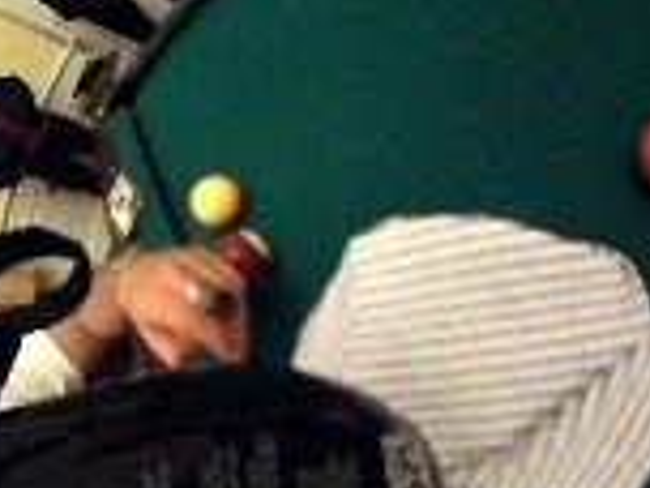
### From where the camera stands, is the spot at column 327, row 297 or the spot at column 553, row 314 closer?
the spot at column 553, row 314

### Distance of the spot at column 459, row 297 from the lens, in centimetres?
22.8 cm

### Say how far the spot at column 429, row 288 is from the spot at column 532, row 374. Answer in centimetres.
9.7 cm

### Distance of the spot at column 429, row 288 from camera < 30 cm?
yes

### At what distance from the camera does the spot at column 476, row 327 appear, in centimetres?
21.8 cm

